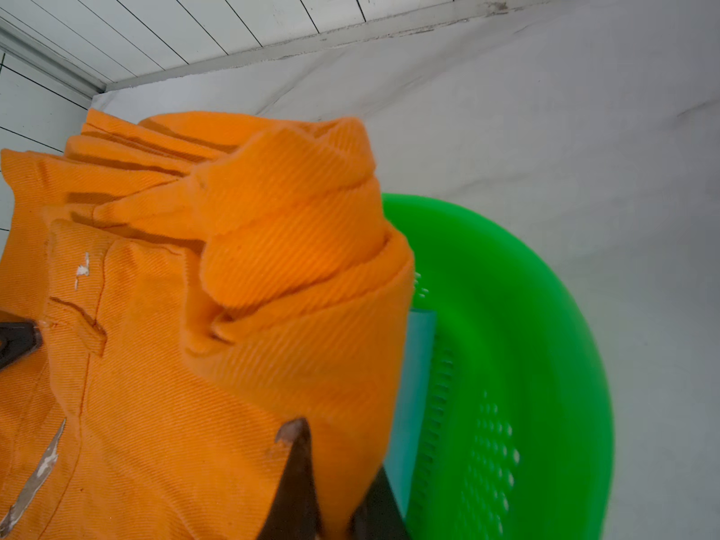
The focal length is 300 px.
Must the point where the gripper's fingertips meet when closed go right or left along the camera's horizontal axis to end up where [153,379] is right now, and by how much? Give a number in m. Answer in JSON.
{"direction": "left", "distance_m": 0.090}

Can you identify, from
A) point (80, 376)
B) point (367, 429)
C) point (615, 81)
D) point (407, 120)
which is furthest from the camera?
point (407, 120)

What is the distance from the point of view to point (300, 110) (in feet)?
0.908

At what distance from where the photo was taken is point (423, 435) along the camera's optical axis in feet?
0.563

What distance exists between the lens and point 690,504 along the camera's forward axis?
0.142 m

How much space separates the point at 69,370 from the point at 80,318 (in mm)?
31

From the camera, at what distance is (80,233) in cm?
15.2

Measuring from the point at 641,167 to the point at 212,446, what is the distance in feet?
0.783

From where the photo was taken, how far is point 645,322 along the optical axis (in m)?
0.157

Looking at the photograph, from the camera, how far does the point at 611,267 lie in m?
0.165

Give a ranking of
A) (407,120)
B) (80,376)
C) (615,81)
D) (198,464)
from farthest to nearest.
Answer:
(407,120), (615,81), (80,376), (198,464)

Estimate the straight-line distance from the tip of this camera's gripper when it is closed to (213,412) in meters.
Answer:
0.056

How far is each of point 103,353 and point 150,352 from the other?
37mm

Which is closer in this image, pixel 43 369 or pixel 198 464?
pixel 198 464

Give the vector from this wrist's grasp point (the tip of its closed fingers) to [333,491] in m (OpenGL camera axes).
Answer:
(0.001, 0.007, 0.031)

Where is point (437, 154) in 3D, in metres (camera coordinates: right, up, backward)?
(0.052, 0.074, -0.213)

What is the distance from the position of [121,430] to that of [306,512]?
0.139 metres

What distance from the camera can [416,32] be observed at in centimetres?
24.0

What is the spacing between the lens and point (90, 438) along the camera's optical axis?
0.155m

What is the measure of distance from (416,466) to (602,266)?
0.458 ft

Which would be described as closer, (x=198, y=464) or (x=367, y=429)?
(x=367, y=429)

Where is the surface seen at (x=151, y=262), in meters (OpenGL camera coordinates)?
(-0.104, 0.003, -0.143)

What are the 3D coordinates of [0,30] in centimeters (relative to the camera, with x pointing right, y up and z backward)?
(-51.6, 32.0, -39.2)

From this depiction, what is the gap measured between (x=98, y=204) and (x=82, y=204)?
1.5cm

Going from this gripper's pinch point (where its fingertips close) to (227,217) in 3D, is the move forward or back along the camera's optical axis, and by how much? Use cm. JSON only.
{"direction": "back", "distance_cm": 2.9}

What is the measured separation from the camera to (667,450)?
147 mm

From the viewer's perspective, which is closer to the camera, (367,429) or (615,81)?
(367,429)
